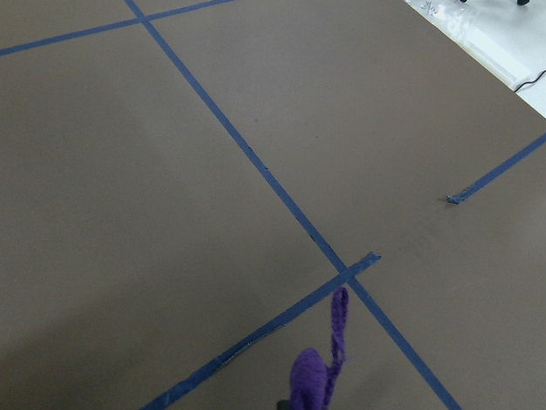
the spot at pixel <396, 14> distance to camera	62.8 cm.
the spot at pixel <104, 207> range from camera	36.6 cm.
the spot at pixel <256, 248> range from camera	37.1 cm.
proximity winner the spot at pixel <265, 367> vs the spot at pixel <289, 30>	The spot at pixel <265, 367>.
